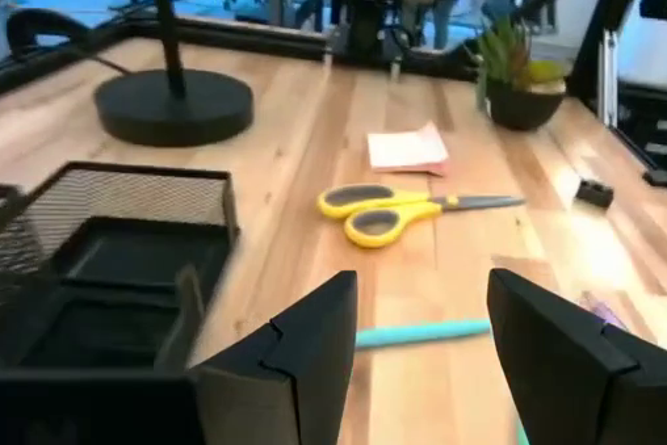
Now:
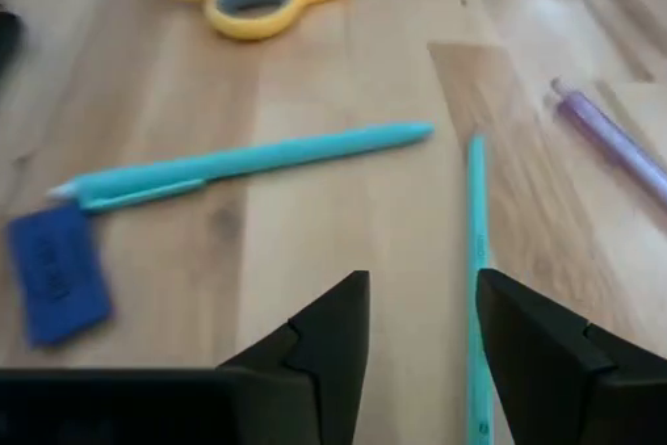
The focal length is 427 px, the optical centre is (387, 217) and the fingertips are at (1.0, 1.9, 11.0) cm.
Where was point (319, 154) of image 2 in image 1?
[418, 337]
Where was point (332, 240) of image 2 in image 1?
[426, 399]
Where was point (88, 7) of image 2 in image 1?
[271, 219]
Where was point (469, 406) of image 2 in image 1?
out of view
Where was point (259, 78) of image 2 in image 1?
[377, 276]
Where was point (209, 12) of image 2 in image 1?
[347, 228]
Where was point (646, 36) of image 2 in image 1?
[661, 255]
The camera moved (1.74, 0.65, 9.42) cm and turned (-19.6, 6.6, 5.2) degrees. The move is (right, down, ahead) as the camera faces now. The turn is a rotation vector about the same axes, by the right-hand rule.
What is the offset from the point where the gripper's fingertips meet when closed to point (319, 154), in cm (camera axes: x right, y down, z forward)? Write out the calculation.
Same point in image 1: (418, 337)
Lens distortion: small
Without the rotation = (418, 337) rotated by (19.6, -6.6, -5.2) degrees = (372, 187)
Disparity in x = 372 - 319 = 53 px
Pixels from centre = 372 - 387 = -15 px
Depth = (focal length * move right - pixels from centre * move ahead) / disparity = (427 * 1.74 - (-15) * 9.42) / 53 = (742.98 - (-141.3)) / 53 = 884.28 / 53 = 16.7 cm
Right of the camera = (x - centre x) * depth / focal length = (319 - 387) * 16.7 / 427 = -2.7 cm
Down from the camera = (y - centre y) * depth / focal length = (154 - 217) * 16.7 / 427 = -2.5 cm
From the fingertips = (right, down, depth) - fingertips = (-2.7, -2.5, 16.7) - (1.0, 1.9, 11.0) = (-3.7, -4.4, 5.7) cm
If I closed now, would that point be between the fingertips? no
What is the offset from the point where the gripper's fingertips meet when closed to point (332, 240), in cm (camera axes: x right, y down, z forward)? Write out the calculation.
Same point in image 1: (426, 399)
Lens distortion: small
Without the rotation = (426, 399) rotated by (19.6, -6.6, -5.2) degrees = (384, 241)
Disparity in x = 384 - 332 = 52 px
Pixels from centre = 384 - 387 = -3 px
Depth = (focal length * move right - pixels from centre * move ahead) / disparity = (427 * 1.74 - (-3) * 9.42) / 52 = (742.98 - (-28.26)) / 52 = 771.24 / 52 = 14.8 cm
Right of the camera = (x - centre x) * depth / focal length = (332 - 387) * 14.8 / 427 = -1.9 cm
Down from the camera = (y - centre y) * depth / focal length = (240 - 217) * 14.8 / 427 = 0.8 cm
From the fingertips = (right, down, depth) - fingertips = (-1.9, 0.8, 14.8) - (1.0, 1.9, 11.0) = (-2.9, -1.1, 3.8) cm
If I closed now, would that point be between the fingertips? no
